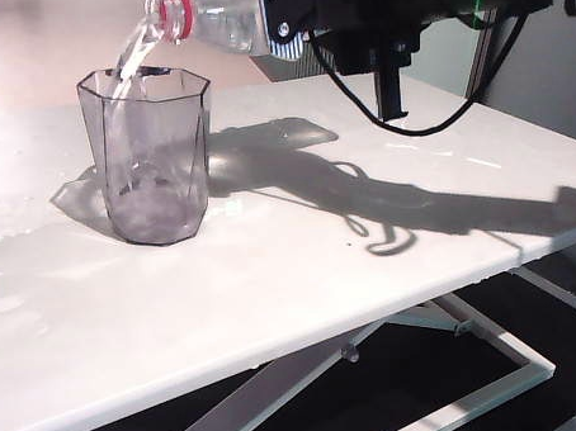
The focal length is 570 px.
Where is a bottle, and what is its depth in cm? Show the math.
Pixel: (216, 10)
Opposite edges: (147, 14), (261, 14)
Apparent size = 261 - 147 = 114 px
Real size: about 7.3 cm
Distance from the camera = focal length * real size / apparent size = 570 * 7.3 / 114 = 36.5 cm
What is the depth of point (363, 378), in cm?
65.7
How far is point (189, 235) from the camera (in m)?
0.423
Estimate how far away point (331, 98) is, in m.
0.736
